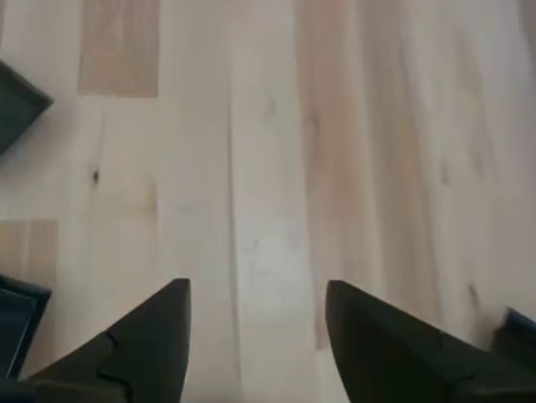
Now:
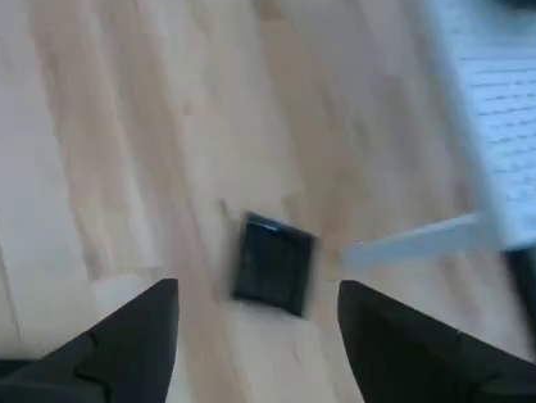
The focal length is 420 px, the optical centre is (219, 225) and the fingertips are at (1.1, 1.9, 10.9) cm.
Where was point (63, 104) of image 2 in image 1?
[317, 162]
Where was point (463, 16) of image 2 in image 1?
out of view
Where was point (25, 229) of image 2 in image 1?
[262, 281]
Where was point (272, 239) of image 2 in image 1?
[534, 347]
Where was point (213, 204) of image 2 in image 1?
[461, 289]
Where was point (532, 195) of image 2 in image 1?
out of view
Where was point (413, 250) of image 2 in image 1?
out of view
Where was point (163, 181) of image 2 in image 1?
[407, 250]
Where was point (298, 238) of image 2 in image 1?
out of view
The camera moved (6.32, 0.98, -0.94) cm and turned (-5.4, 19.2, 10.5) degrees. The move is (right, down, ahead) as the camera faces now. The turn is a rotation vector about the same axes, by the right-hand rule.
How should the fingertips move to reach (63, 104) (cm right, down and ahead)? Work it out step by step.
In image 1: (317, 162)
Lens distortion: small
Without the rotation = (317, 162) rotated by (5.4, -19.2, -10.5) degrees = (159, 118)
Parallax in x = 159 - 63 = 96 px
Pixels from centre = 159 - 219 = -60 px
Depth = (focal length * move right - pixels from centre * move ahead) / parallax = (420 * 6.32 - (-60) * (-0.94)) / 96 = (2654.4 - 56.4) / 96 = 2598 / 96 = 27.1 cm
Right of the camera = (x - centre x) * depth / focal length = (63 - 219) * 27.1 / 420 = -10.1 cm
Down from the camera = (y - centre y) * depth / focal length = (104 - 225) * 27.1 / 420 = -7.8 cm
Offset = (right, down, depth) - fingertips = (-10.1, -7.8, 27.1) - (1.1, 1.9, 10.9) = (-11.2, -9.7, 16.2) cm
Between the fingers? no
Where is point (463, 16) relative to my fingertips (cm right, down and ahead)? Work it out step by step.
In image 1: out of view, so can't triangulate
Depth by eye ~ 23.0 cm
Right of the camera ~ 13.5 cm
Down from the camera ~ -11.6 cm
Offset = (right, down, depth) - fingertips = (13.5, -11.6, 23.0) - (1.1, 1.9, 10.9) = (12.4, -13.5, 12.1) cm
Between the fingers? no
